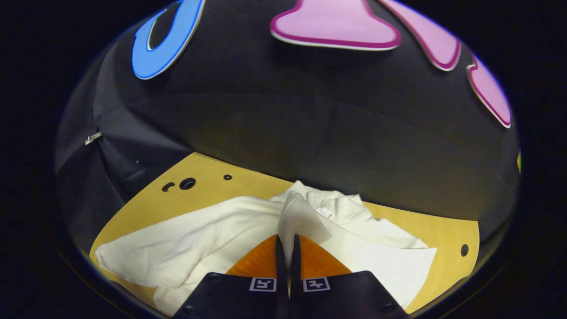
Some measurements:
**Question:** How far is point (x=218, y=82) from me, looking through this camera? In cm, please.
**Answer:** Around 21.4 cm.

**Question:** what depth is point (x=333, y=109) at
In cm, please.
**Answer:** The camera is 19.6 cm from point (x=333, y=109).

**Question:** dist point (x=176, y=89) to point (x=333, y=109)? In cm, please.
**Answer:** Just about 28.7 cm.

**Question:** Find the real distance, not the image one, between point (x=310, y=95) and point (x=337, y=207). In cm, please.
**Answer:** The distance is about 23.5 cm.

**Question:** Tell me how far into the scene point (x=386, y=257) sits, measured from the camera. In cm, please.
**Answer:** 17.9 cm from the camera.

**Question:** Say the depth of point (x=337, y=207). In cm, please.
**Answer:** Close to 28.5 cm.

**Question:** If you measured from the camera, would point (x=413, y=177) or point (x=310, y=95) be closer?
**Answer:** The nearer one is point (x=310, y=95).

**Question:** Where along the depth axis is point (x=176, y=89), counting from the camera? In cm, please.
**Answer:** It's roughly 22.4 cm from the lens.

